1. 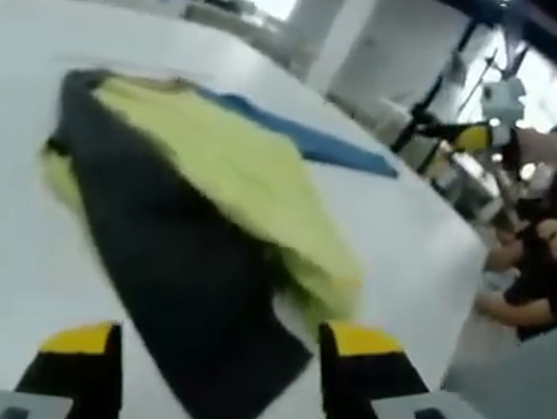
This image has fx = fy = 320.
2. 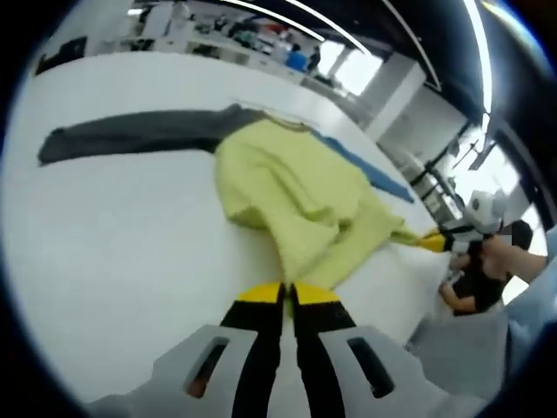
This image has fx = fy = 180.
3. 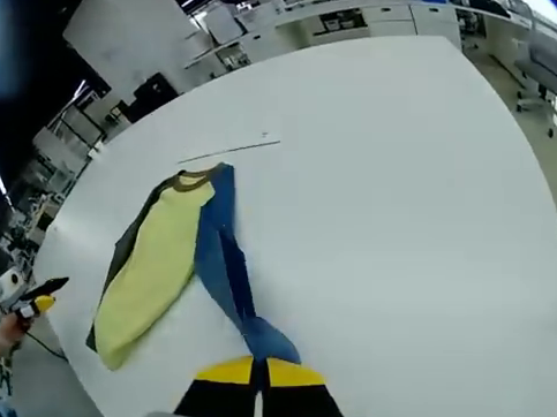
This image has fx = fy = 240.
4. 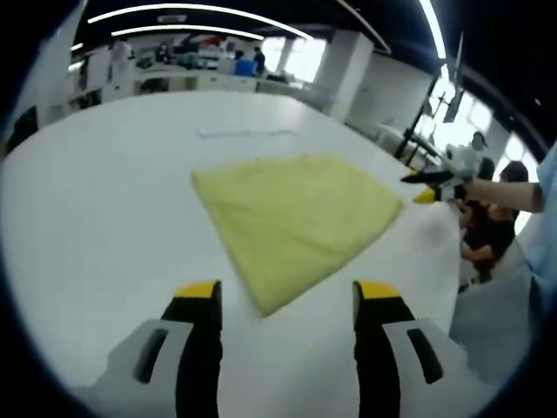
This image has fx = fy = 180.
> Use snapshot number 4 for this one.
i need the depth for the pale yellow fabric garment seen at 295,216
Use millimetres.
239 millimeters.
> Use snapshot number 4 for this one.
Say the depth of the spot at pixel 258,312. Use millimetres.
138 millimeters.
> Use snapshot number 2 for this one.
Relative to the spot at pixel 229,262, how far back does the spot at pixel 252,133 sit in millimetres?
143 millimeters.
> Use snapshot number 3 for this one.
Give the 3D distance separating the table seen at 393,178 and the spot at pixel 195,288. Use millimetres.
302 millimeters.
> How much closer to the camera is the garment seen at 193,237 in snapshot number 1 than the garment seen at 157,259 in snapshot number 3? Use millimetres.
154 millimeters.
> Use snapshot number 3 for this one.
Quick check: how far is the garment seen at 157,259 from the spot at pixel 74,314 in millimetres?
366 millimeters.
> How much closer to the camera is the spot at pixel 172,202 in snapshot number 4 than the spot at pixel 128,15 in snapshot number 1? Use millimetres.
499 millimeters.
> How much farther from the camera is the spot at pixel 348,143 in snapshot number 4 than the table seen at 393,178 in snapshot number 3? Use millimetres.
322 millimeters.
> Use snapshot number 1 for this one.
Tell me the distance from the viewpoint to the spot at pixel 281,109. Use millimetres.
594 millimeters.
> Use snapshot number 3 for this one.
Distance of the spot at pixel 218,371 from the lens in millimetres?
84 millimeters.
